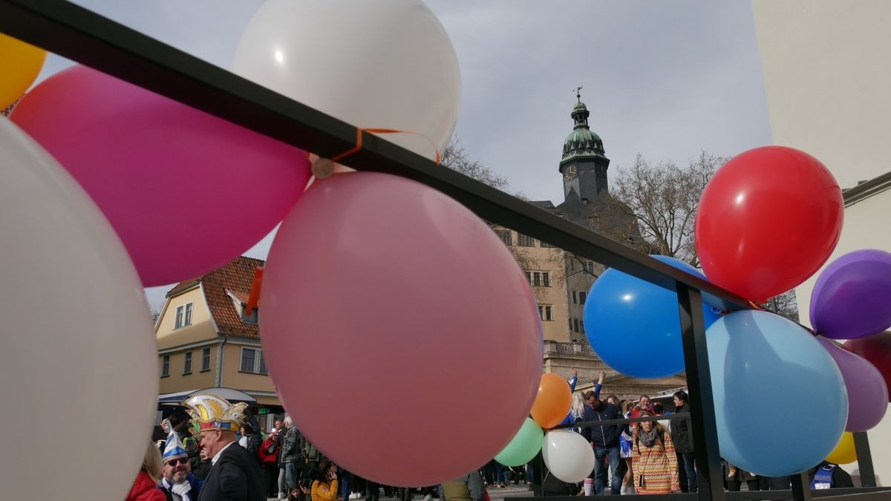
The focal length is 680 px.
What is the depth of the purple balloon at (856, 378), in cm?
274.4
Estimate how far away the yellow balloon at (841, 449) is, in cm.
480.5
